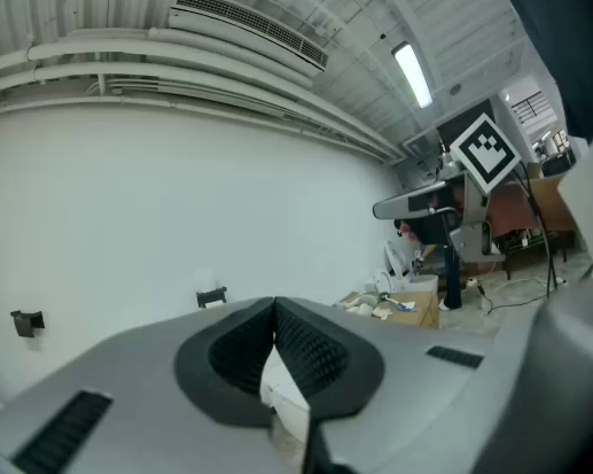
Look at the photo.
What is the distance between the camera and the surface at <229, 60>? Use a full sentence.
Along the camera's viewing axis, the surface at <229, 60> is 76 cm out.
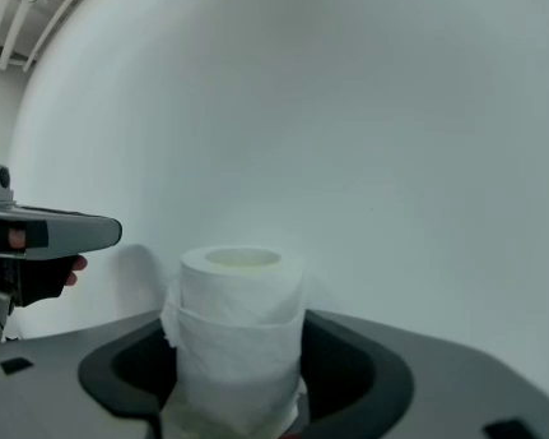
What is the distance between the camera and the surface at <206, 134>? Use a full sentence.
Along the camera's viewing axis, the surface at <206, 134> is 15 cm out.
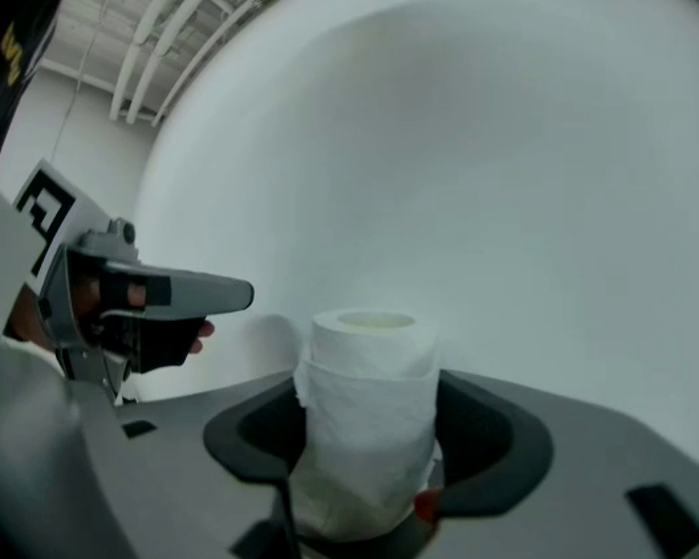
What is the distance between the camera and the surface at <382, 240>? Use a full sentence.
Along the camera's viewing axis, the surface at <382, 240> is 14 cm out.
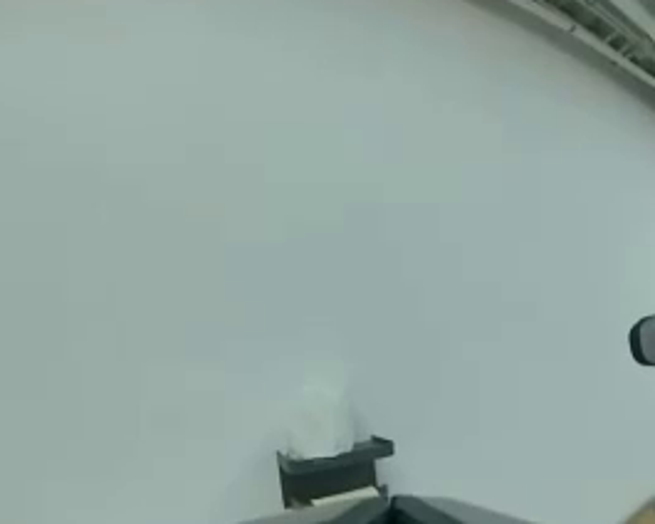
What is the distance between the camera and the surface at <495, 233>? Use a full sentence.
Along the camera's viewing axis, the surface at <495, 233> is 82 cm out.
